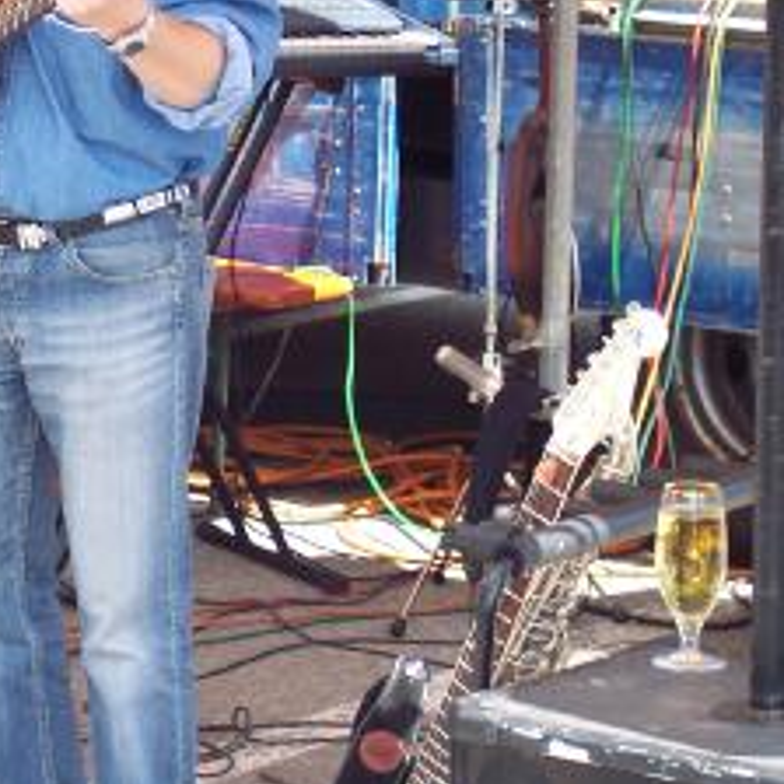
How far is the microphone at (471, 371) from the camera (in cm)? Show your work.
Edges: (433, 358), (499, 389)
Real size across the view ≈ 12.3 cm
Size in the image = √((499 - 433)² + (389 - 358)²) = 73 px
Focal length ≈ 4610 px
Distance = focal length · real size / size in the image = 4610 · 12.3 / 73 = 776.8 cm
